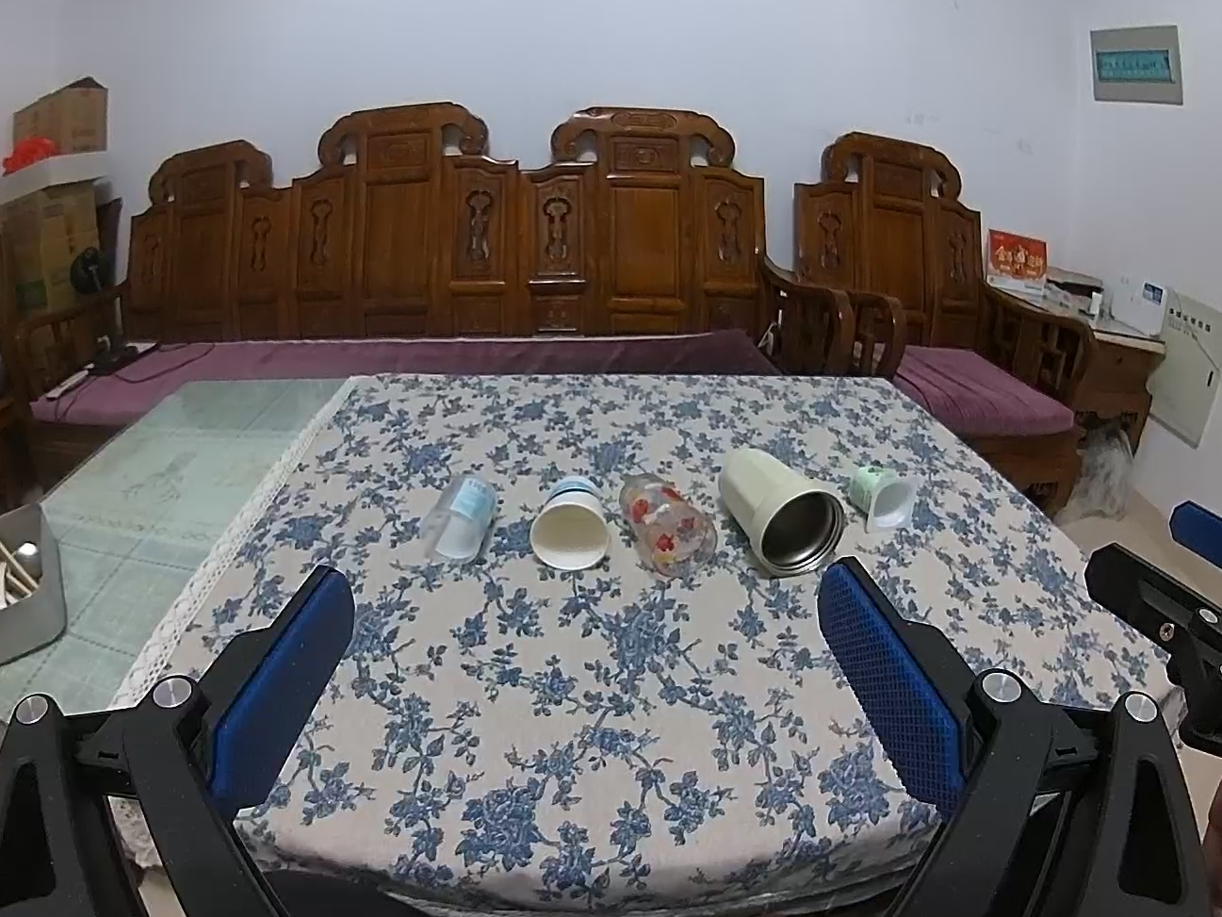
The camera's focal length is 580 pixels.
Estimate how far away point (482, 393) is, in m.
0.913
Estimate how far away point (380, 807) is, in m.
0.285
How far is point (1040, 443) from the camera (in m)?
1.120
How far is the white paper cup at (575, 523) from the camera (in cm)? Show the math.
Actual span ≈ 7.1 cm
Opposite edges: (529, 533), (606, 518)
Span in pixels = √((606 − 529)² + (533 − 518)²) = 78 px
Depth = focal length × actual span ÷ span in pixels = 580 × 7.1 ÷ 78 = 52.8 cm
